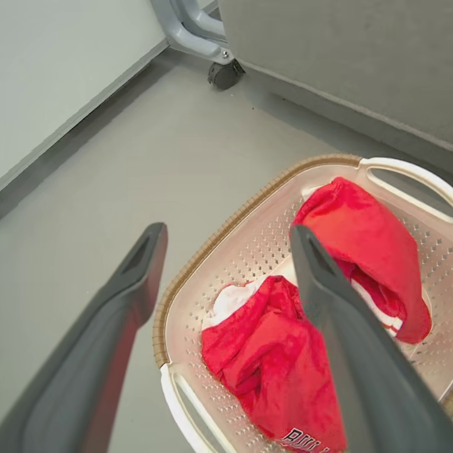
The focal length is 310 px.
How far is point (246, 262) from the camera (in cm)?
37.3
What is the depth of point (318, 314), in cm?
8.3
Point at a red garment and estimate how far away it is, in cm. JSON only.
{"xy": [366, 240], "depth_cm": 28.5}
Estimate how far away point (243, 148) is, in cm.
57.6
